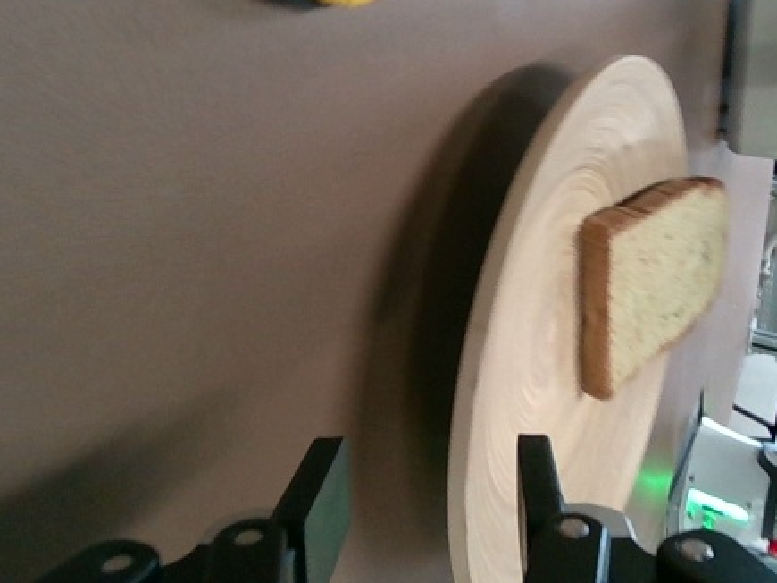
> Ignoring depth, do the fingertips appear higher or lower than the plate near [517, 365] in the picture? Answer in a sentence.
In the picture, the fingertips appear lower than the plate near [517, 365].
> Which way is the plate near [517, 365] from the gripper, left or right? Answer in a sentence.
The answer is right.
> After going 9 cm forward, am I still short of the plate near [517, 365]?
yes
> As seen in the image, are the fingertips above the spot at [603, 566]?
Yes.
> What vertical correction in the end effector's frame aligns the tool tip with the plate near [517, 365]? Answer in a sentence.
It's 2.2 cm down in the gripper's frame.
